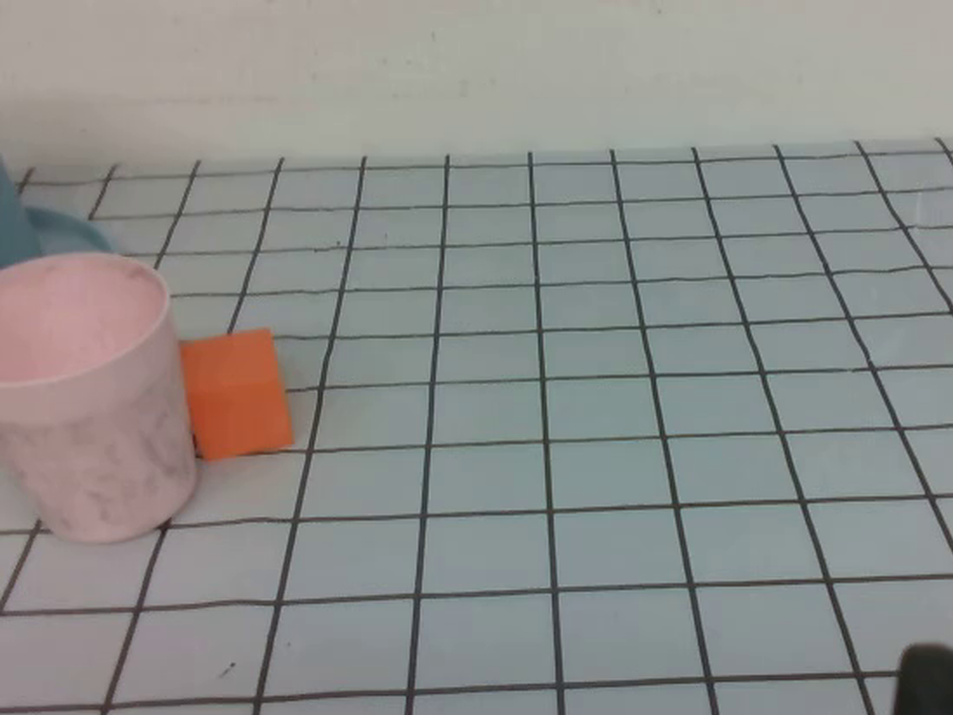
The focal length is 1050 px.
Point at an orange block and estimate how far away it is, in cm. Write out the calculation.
Pixel: (233, 373)
Edges: (225, 334), (247, 452)
Size in the image = √((247 − 225)² + (452 − 334)²) = 120 px
Actual size ≈ 4.8 cm
Distance from the camera = focal length × actual size / size in the image = 1050 × 4.8 / 120 = 42.0 cm
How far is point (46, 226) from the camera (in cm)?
55.4
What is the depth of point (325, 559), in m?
0.39
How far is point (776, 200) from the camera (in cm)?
58.0
